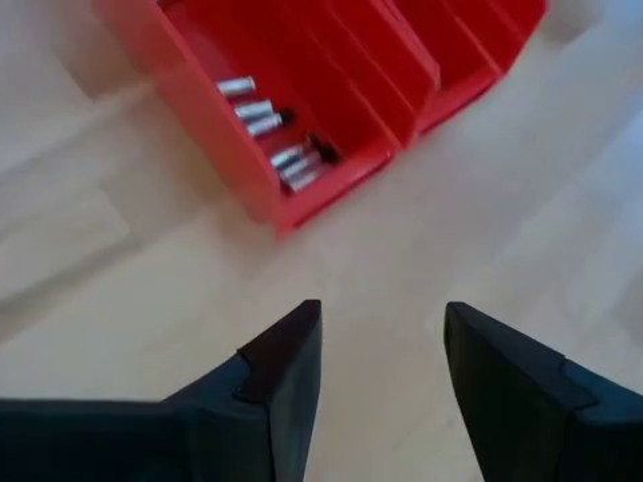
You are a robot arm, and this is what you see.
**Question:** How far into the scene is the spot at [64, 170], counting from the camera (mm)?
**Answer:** 252

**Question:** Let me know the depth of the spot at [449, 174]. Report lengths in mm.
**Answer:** 321

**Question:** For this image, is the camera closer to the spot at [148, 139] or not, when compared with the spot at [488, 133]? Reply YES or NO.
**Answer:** YES

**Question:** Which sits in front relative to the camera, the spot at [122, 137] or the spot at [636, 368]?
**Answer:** spot at [122, 137]

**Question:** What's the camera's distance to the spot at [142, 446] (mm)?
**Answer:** 36

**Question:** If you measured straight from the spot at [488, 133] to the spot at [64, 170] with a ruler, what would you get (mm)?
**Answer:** 298

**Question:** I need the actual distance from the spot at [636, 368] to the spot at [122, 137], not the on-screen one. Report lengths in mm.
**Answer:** 400

